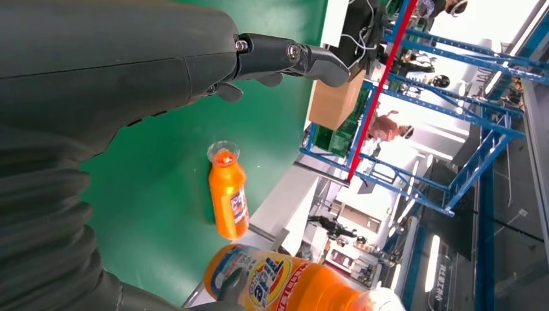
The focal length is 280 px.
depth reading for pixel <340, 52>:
89.1 cm
